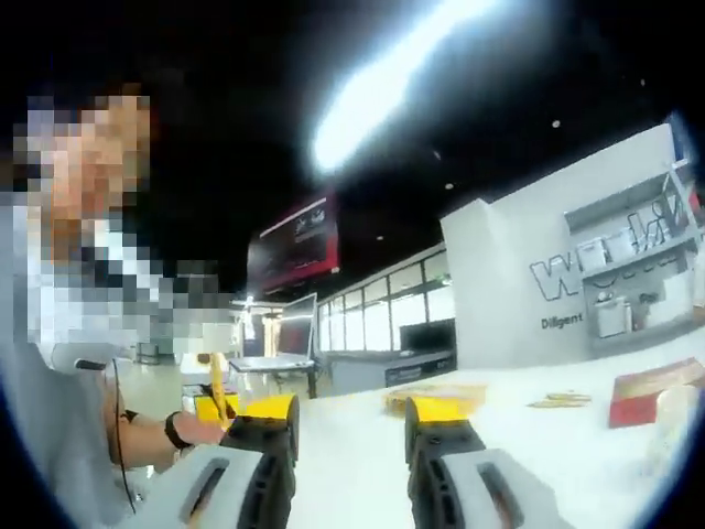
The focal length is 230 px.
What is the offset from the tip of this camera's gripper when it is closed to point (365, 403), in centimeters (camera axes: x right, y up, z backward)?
(2.3, -30.6, -53.0)

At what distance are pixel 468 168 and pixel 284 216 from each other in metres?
2.37

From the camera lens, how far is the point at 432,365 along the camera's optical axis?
2.59 meters

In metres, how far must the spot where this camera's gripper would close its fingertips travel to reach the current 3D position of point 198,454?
0.10

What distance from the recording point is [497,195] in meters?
2.41

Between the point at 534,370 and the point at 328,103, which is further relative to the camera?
the point at 328,103

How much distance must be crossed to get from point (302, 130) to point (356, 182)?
960mm

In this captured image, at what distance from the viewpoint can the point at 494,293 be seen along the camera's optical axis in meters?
2.36

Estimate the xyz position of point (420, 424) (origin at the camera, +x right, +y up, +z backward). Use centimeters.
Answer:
(2.6, -5.4, -7.7)

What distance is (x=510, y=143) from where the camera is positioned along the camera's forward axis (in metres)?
1.81

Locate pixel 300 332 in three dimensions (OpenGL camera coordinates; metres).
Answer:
(-0.211, -0.179, -0.890)

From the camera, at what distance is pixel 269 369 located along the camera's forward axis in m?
0.70

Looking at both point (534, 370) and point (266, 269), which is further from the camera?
point (266, 269)

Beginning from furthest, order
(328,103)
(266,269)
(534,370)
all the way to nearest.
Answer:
(328,103) > (266,269) > (534,370)

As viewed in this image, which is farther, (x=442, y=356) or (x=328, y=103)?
(x=442, y=356)

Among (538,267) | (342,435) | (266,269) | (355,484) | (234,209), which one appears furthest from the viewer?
(234,209)

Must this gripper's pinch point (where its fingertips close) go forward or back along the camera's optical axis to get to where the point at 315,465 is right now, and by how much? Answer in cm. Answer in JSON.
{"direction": "forward", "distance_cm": 13.7}

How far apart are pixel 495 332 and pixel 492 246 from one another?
1.01 m

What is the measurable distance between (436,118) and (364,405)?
235.4cm

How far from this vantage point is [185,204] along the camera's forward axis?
89.89 inches

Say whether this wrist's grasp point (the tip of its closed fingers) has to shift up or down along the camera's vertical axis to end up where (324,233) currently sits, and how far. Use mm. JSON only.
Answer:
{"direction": "up", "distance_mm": 249}

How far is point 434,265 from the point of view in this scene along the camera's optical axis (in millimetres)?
3998

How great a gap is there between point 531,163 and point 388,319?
3912mm

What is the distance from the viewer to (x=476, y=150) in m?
2.02

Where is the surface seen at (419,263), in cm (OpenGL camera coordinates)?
(123.2, 42.9, -430.6)

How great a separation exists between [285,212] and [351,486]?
1033 mm

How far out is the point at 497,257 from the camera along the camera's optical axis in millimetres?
2359
